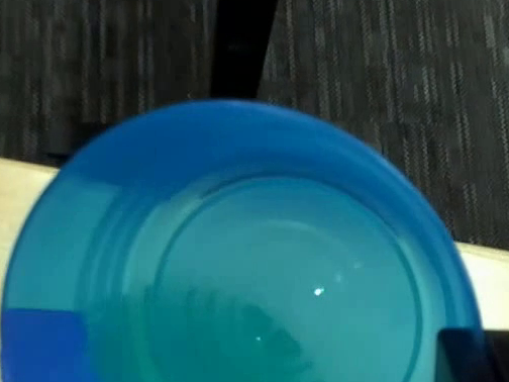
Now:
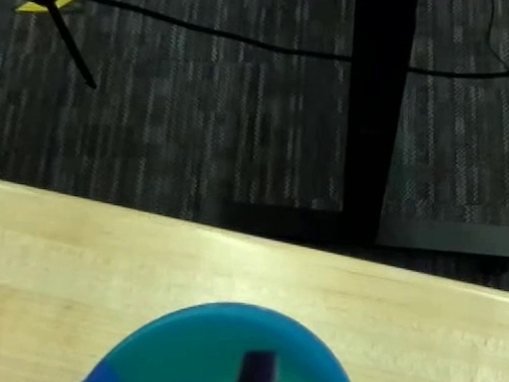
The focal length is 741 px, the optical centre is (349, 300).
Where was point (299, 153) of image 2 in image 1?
[150, 66]
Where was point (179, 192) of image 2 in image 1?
[18, 111]
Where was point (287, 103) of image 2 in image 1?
[132, 10]
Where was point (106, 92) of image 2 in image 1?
out of view
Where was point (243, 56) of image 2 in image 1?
out of view
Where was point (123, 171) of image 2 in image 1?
out of view
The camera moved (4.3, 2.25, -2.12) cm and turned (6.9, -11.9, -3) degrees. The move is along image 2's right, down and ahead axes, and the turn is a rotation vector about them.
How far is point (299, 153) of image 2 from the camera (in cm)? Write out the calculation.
Same point in image 1: (150, 66)
Lens distortion: small
Without the rotation = (150, 66) rotated by (-6.9, 11.9, 3) degrees = (321, 161)
Parallax in x = 321 − 299 = 22 px
Pixels from centre = 321 − 349 = -28 px
Depth = (focal length × move right − pixels from centre × move ahead) ÷ parallax = (741 × 4.3 − (-28) × (-2.12)) ÷ 22 = (3186.3 − 59.36) ÷ 22 = 3126.94 ÷ 22 = 142.1 cm
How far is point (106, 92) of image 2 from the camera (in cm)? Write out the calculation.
Same point in image 1: out of view, so can't triangulate
Depth ≈ 145.3 cm
